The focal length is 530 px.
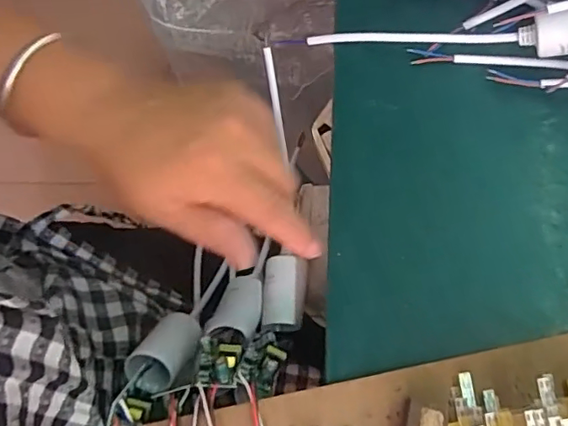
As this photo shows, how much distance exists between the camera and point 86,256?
0.405 meters

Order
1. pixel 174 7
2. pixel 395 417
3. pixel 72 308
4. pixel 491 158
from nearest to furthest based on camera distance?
pixel 395 417, pixel 491 158, pixel 72 308, pixel 174 7

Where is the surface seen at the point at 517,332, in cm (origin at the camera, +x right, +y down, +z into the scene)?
(12.4, 6.3, 27.0)

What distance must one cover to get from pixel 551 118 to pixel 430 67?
0.268ft

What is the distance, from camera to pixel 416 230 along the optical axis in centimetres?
29.4

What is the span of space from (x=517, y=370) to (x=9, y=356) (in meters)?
0.223

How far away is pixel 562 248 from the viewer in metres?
0.281

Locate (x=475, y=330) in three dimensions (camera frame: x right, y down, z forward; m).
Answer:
(0.102, 0.062, 0.273)

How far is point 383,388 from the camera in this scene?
10.66 inches

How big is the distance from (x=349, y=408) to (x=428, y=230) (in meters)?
0.102

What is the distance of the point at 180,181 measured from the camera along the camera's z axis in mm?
277

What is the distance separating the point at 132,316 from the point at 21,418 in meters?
0.156

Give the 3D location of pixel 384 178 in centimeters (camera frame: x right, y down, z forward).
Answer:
(6.0, -2.0, 30.6)

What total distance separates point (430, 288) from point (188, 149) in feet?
0.478

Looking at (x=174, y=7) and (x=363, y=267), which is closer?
(x=363, y=267)

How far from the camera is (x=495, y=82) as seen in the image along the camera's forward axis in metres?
0.312

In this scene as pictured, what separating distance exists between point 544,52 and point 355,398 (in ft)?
0.733

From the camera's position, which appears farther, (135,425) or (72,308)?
(72,308)

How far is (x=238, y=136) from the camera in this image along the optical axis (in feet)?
0.894

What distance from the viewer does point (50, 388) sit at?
246mm

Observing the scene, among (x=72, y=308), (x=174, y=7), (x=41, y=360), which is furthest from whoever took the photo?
(x=174, y=7)

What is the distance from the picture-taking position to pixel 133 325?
1.227ft
